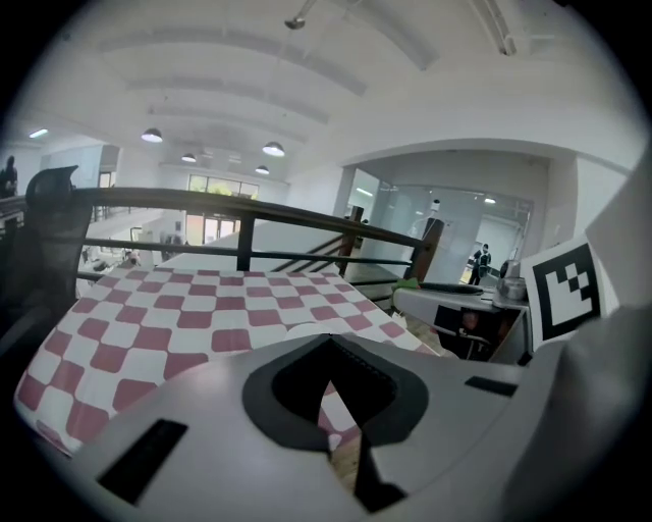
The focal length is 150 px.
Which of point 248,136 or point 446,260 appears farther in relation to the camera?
point 248,136

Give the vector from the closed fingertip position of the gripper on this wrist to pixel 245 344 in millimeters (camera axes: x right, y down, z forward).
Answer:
(-184, 127, 173)

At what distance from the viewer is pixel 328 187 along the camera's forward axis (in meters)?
3.594

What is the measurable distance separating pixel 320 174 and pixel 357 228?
12.573ft

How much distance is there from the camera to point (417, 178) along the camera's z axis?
3170 millimetres

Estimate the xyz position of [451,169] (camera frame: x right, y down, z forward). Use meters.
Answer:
(2.322, -1.685, 2.167)

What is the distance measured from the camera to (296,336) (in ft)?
1.108

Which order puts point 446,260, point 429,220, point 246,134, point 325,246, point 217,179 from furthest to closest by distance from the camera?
point 217,179 > point 246,134 > point 446,260 > point 325,246 > point 429,220

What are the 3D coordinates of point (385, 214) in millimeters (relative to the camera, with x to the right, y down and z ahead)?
(1732, -1350, 4332)

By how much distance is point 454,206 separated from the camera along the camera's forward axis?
265.7 centimetres

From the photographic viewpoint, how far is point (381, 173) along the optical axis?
3.656 meters

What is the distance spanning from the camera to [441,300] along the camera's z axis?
121mm

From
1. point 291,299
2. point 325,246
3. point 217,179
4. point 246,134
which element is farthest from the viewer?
point 217,179

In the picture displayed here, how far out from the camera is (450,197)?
2720 mm

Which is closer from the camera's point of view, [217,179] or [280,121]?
[280,121]

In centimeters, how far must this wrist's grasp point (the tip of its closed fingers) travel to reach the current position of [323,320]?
34.3

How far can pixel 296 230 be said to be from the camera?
2.167 metres

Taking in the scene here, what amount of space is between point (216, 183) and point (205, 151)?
4.107ft

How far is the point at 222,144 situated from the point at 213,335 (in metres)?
6.270

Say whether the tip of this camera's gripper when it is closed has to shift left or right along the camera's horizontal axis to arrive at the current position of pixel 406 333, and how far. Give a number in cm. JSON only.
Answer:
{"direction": "right", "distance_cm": 24.9}

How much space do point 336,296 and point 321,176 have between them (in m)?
4.122

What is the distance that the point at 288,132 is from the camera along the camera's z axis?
3.865 metres

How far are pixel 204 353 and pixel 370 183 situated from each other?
4.701 metres

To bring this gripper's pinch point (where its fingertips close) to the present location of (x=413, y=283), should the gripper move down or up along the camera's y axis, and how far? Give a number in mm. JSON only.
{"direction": "up", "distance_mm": 26}

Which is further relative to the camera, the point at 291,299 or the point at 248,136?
the point at 248,136

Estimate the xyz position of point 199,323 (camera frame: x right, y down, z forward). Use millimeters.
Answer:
(-300, 150, 284)

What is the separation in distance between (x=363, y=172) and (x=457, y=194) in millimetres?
2380
